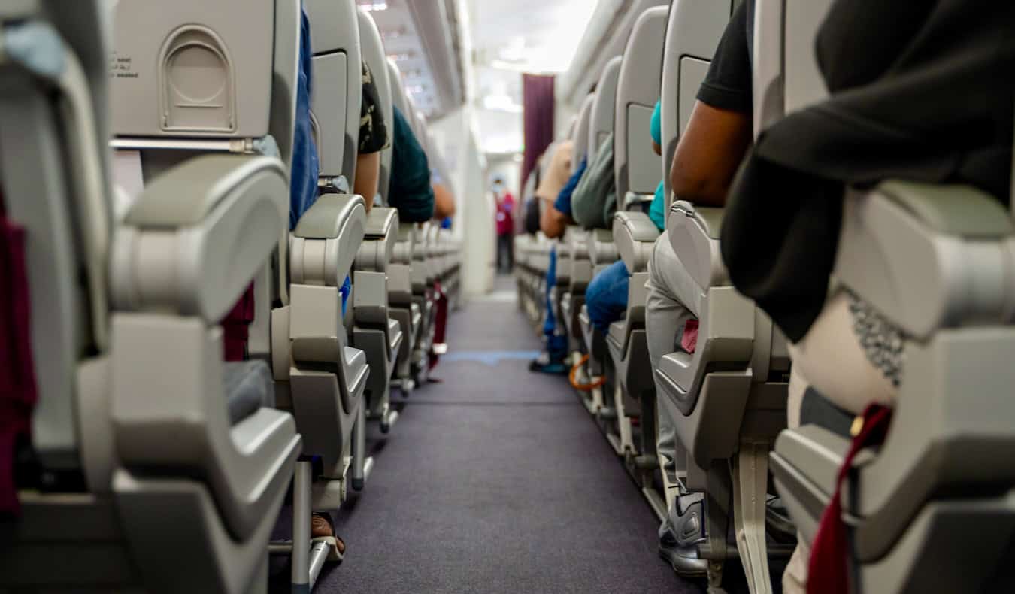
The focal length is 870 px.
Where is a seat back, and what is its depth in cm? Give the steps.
Pixel: (637, 107)
Edge pixels: (623, 209), (649, 8)
Size in the image = sqrt((649 - 623)^2 + (209 - 8)^2) = 203 px
Real size ≈ 49.0 cm
Depth = focal length * real size / size in the image = 870 * 49.0 / 203 = 210.0 cm
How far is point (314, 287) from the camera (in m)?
1.415
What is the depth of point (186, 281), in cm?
90.9
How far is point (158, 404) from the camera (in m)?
0.915
